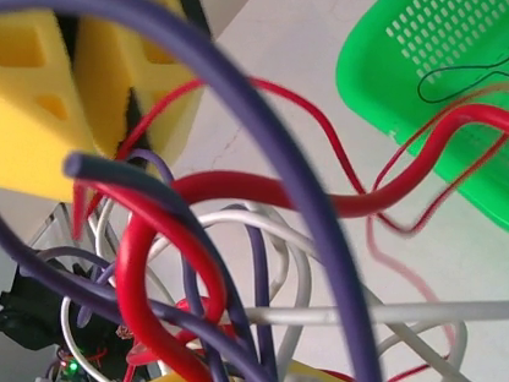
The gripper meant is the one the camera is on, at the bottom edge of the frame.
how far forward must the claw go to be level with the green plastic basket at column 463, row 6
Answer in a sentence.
The fingertips would draw even with the green plastic basket at column 463, row 6 after a forward move of 35.2cm.

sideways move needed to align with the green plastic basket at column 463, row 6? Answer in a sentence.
Seen from the wrist camera, the green plastic basket at column 463, row 6 is offset from the fingertips by 17.0cm right.

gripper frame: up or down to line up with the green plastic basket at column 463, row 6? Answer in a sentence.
In the gripper's own frame, the vertical direction toward the green plastic basket at column 463, row 6 is up.

